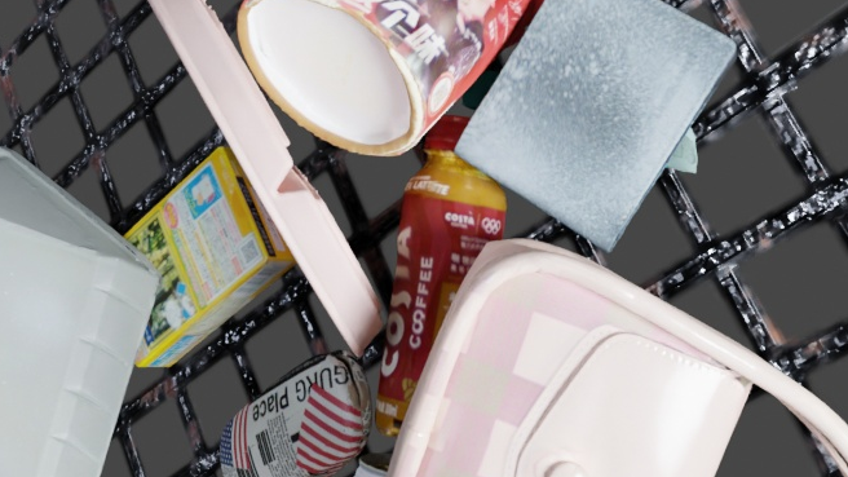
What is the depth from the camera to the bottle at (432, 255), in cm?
64.6
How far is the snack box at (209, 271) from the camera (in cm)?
77.8
